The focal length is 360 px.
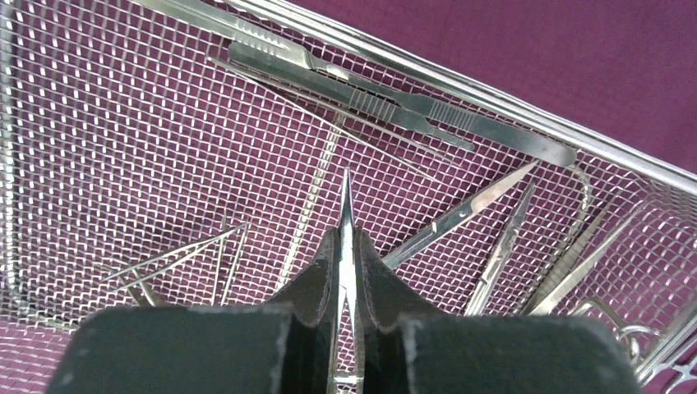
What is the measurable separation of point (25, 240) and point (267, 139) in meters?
0.16

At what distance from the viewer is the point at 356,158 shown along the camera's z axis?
188 millimetres

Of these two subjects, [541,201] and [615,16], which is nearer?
[615,16]

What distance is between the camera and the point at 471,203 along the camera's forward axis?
195 mm

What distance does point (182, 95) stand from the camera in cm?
17.5

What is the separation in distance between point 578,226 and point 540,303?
53mm

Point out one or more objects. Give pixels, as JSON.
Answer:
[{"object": "wire-mesh tray", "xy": [493, 97]}, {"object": "pointed instrument", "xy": [348, 202]}]

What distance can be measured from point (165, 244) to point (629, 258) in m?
0.26

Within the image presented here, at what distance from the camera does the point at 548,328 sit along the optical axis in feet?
0.11

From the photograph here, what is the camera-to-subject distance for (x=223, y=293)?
213 millimetres

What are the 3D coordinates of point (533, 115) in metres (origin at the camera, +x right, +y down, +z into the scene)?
(0.093, -0.042, 0.179)

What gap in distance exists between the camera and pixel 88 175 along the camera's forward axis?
0.617 feet

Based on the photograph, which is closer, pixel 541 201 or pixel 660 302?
pixel 660 302

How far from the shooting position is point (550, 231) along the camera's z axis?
0.684 feet

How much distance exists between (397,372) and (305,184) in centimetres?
16.3

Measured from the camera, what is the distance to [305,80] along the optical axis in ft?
0.56

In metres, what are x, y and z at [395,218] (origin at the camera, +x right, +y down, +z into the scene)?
(0.025, 0.012, 0.201)
